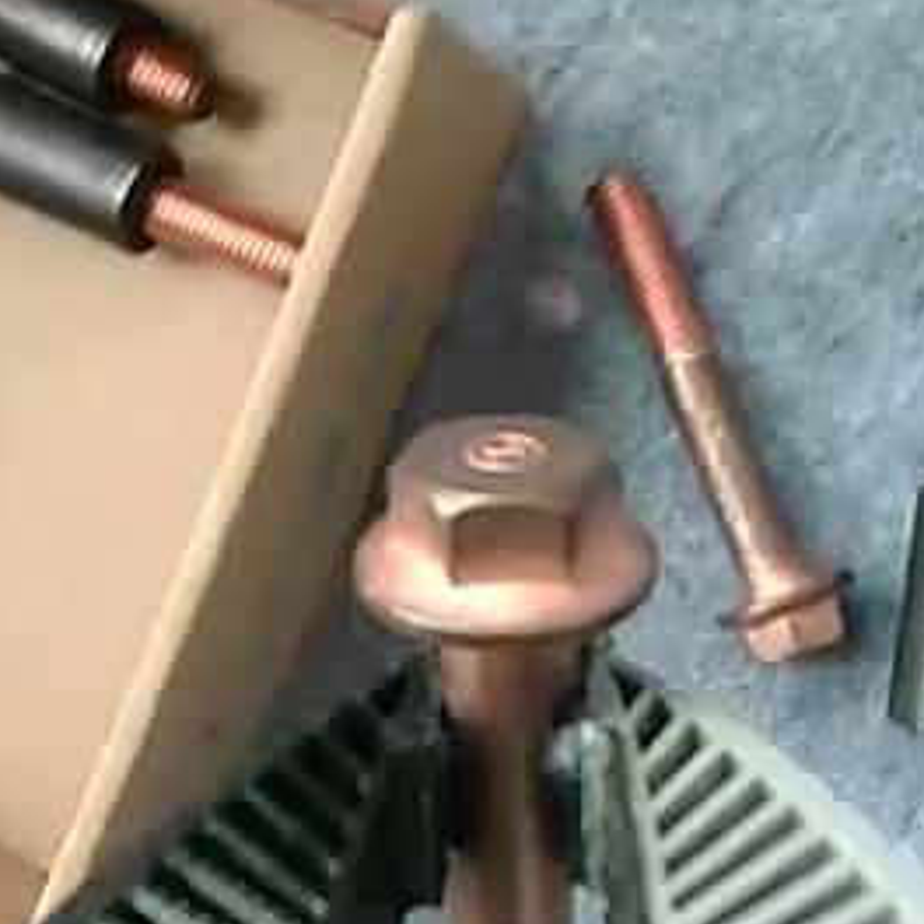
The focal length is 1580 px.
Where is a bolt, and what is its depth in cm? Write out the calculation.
Pixel: (789, 614)
Endpoints: (654, 198), (803, 653)
Size in the image = sqrt((803 - 654)^2 + (653 - 198)^2) = 479 px
Actual size ≈ 6.9 cm
Depth = focal length * actual size / size in the image = 1580 * 6.9 / 479 = 22.8 cm
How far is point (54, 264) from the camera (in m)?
0.253
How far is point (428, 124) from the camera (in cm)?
20.1
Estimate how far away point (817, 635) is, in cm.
21.7
